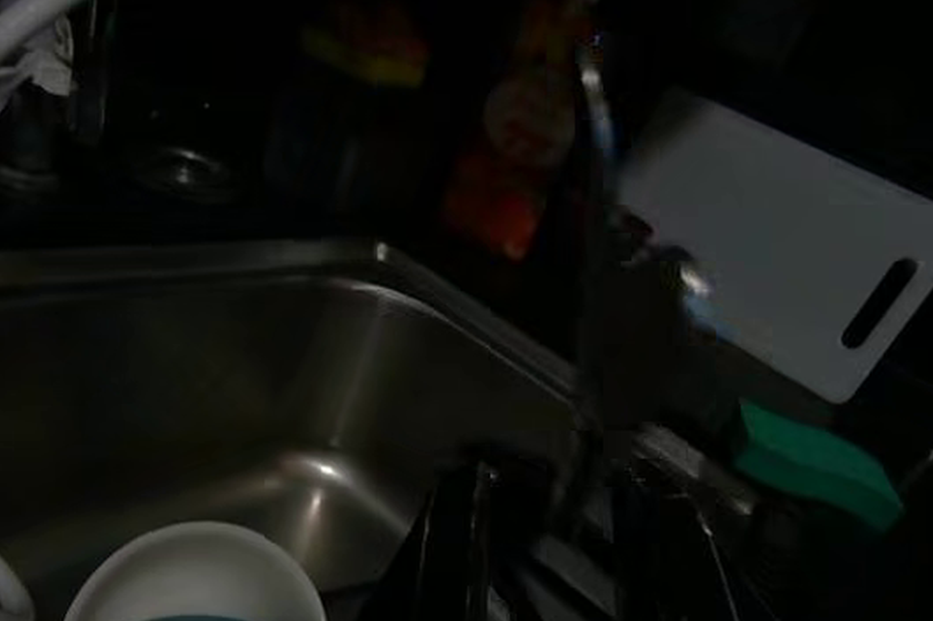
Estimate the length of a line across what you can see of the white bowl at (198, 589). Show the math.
Actual span ≈ 12.9 cm
Endpoints: (78, 593), (314, 587)
Span in pixels = √((314 − 78)² + (593 − 587)²) = 236 px
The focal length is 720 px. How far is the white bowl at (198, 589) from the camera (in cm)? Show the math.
Distance from the camera = focal length × actual span / span in pixels = 720 × 12.9 / 236 = 39.4 cm
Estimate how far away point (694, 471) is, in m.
0.51
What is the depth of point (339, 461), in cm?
59.0
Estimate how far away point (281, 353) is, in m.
0.53
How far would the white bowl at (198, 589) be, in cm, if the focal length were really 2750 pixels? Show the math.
Distance from the camera = focal length × actual span / span in pixels = 2750 × 12.9 / 236 = 150.3 cm
